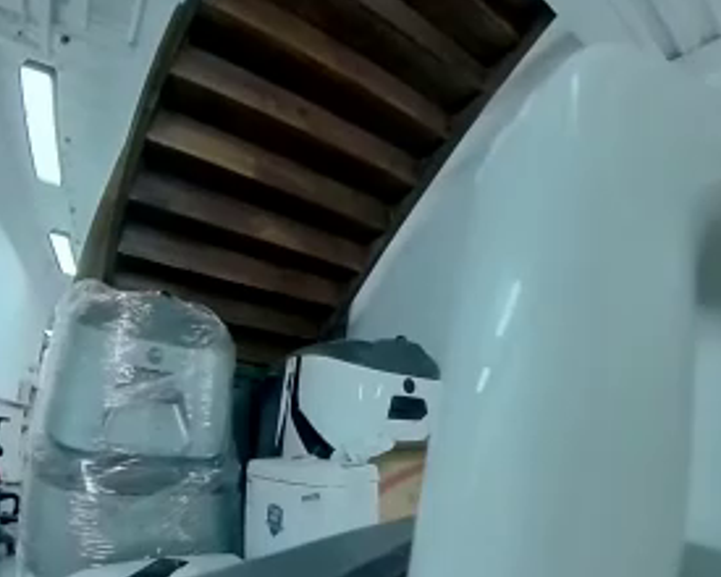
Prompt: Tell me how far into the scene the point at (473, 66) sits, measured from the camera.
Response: About 166.5 cm from the camera.

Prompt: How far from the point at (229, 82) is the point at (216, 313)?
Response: It comes to 122.1 cm.

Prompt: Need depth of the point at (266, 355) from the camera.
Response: About 253.2 cm from the camera.

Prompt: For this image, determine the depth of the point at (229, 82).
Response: The camera is 156.0 cm from the point at (229, 82).

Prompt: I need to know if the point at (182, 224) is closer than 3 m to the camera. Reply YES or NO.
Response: YES.

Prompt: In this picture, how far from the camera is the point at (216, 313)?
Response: Roughly 229.3 cm.

